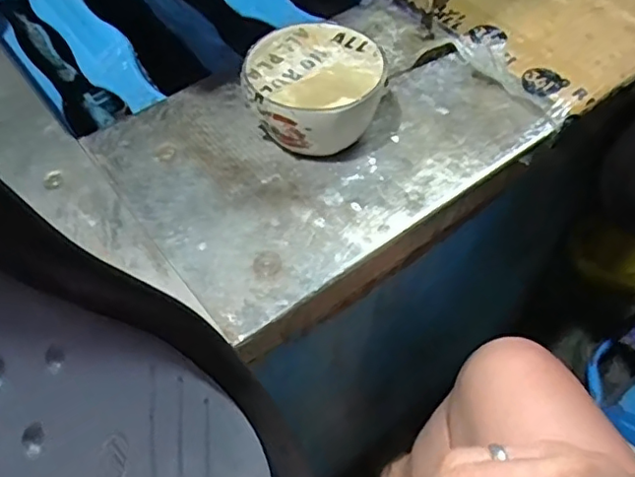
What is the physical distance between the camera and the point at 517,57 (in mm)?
544

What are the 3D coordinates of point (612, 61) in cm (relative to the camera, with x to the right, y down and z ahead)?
(26.6, -15.9, 53.7)

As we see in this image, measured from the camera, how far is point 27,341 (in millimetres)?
148

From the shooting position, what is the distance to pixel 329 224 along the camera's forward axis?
1.443 ft

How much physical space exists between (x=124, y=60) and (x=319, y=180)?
0.323 metres

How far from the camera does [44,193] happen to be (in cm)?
45.9

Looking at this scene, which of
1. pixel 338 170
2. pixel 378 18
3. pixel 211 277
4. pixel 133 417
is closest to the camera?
pixel 133 417

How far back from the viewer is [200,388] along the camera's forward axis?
0.742 ft

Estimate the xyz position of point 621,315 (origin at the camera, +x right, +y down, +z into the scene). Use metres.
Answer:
(0.598, 0.152, 1.171)

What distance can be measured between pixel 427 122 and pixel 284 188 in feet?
0.465

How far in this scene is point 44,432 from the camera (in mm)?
152

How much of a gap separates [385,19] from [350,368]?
34.8 centimetres

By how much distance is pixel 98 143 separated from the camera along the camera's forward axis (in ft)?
1.644

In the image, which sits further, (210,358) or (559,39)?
(559,39)

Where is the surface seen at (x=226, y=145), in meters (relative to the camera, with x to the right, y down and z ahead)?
(-0.075, -0.077, 0.495)

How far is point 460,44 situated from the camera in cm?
55.1

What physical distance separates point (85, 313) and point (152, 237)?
27.2 cm

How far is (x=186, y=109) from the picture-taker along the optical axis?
52.1 cm

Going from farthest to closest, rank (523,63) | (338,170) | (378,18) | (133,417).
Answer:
(378,18), (523,63), (338,170), (133,417)

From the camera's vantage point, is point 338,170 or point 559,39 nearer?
point 338,170

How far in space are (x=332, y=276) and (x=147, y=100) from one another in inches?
12.56

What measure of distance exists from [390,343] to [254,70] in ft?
1.037

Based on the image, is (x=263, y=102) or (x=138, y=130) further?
(x=138, y=130)
